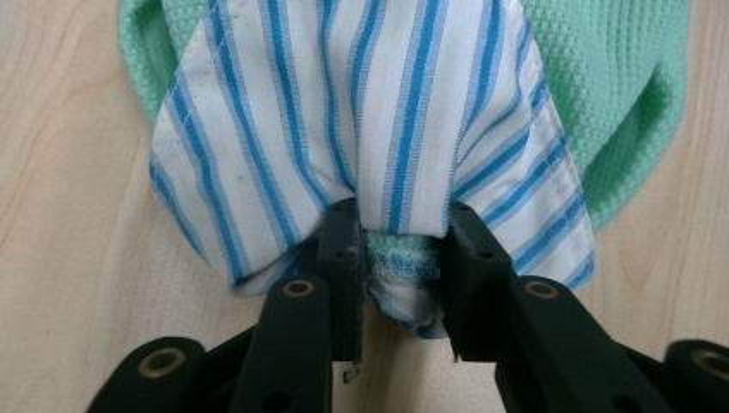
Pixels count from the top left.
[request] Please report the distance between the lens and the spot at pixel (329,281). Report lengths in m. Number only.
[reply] 0.072
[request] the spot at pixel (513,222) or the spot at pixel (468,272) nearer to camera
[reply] spot at pixel (468,272)
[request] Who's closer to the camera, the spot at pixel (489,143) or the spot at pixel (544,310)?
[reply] spot at pixel (544,310)
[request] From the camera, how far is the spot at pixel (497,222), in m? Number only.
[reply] 0.092
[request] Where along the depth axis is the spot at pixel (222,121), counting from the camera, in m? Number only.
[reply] 0.085
